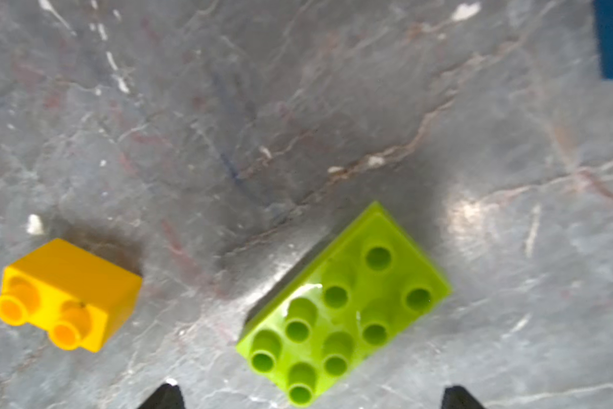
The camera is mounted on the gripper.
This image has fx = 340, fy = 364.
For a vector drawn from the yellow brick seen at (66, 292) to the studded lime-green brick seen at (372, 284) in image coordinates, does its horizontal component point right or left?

right

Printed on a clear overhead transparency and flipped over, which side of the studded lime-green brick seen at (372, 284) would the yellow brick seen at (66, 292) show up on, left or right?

right

